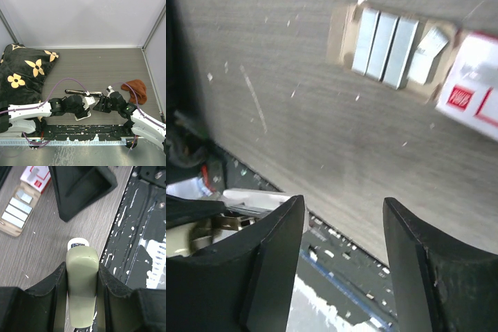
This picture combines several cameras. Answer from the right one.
find the forward offset of the shallow tan cardboard tray near (x=337, y=31) from the fingertips along the gripper's pointing direction
Options: 1.0 inches | 2.8 inches | 1.7 inches | 4.6 inches
4.6 inches
Is the staples near (x=384, y=43) sitting left or right of the fingertips?
Options: right | left
right
How far does the TCP still need to travel forward to reach the level of the staples near (x=384, y=43)?
Options: 3.1 inches | 12.3 inches | 6.2 inches | 24.5 inches
3.1 inches
Please check if the fingers are aligned to the shallow tan cardboard tray near (x=337, y=31) within 0.82 inches.
Options: Yes | No
No
